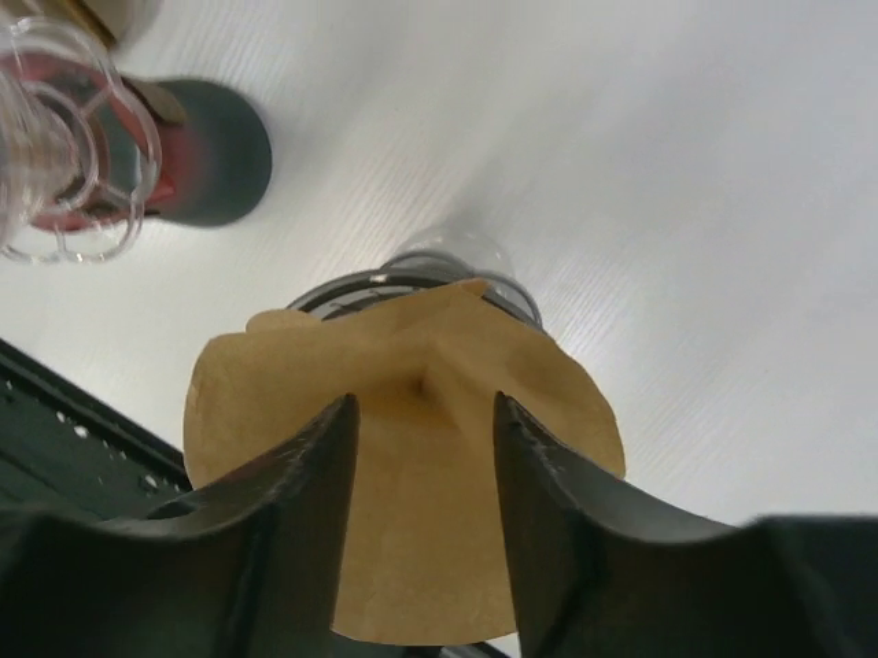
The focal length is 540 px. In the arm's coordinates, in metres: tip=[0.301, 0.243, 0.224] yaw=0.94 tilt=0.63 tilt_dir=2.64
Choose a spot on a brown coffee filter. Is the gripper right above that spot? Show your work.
Brown coffee filter: pixel (425, 359)
Spot straight below the gripper: (438, 358)
Gap right in the picture: about -0.004 m
Gap up in the picture: about -0.001 m
Picture right, in the arm's axes = (cos(yaw), sin(yaw)) = (cos(0.94), sin(0.94)) = (0.590, 0.808)
Picture up, in the arm's axes = (-sin(yaw), cos(yaw)) = (-0.808, 0.590)
Move = gap right * picture right + gap up * picture up = -0.004 * (0.590, 0.808) + (-0.001) * (-0.808, 0.590) = (-0.002, -0.004) m
Goal = tip + move = (0.301, 0.243) + (-0.002, -0.004) = (0.299, 0.239) m
Length of the move = sqrt((-0.002)^2 + (-0.004)^2) = 0.004 m
Lined up (within 0.02 m)? 0.004 < 0.02, so yes
